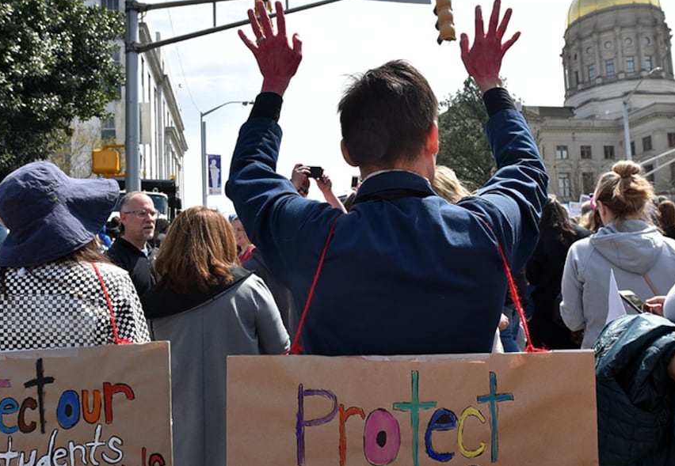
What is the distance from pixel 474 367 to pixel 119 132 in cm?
4424

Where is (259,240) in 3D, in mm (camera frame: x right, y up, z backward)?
(-209, -22, -1876)

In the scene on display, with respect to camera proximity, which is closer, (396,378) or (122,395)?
(396,378)

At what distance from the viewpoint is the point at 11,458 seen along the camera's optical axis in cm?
230

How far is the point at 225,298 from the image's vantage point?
3520mm

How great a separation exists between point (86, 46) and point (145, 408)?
49.6 feet

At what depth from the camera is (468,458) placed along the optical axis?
1.60 metres

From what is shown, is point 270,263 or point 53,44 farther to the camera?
point 53,44

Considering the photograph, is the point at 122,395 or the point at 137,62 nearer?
the point at 122,395

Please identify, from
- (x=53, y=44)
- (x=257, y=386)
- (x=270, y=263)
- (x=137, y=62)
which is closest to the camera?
(x=257, y=386)

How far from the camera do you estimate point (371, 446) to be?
1.59 metres

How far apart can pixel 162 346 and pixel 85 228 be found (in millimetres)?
647

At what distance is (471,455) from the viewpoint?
160cm

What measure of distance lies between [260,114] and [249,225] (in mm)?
354

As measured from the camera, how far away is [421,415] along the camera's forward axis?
5.23 ft

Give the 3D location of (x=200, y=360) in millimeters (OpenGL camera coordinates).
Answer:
(-691, -644, -3505)

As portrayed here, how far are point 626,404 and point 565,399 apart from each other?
0.52 metres

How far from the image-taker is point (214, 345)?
348 cm

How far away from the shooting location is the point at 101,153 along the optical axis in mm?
11751

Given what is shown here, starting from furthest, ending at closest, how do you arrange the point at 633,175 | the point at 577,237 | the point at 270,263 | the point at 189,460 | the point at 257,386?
1. the point at 577,237
2. the point at 633,175
3. the point at 189,460
4. the point at 270,263
5. the point at 257,386

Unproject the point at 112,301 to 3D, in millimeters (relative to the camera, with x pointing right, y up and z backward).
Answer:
(-845, -260, -2623)

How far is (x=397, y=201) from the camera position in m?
1.79

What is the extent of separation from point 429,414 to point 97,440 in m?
1.29
